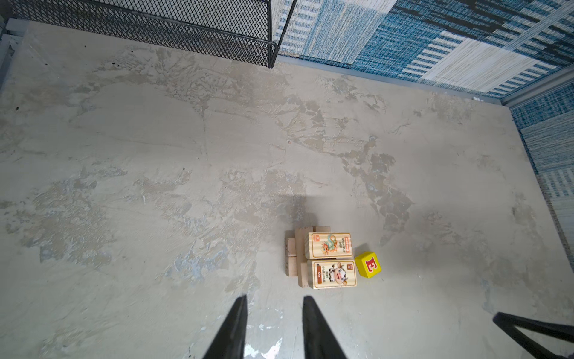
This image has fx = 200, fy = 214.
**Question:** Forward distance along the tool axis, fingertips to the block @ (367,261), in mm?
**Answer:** 164

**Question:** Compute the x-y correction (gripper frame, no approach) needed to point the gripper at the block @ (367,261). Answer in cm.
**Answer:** 14.9 to the right / 17.2 down

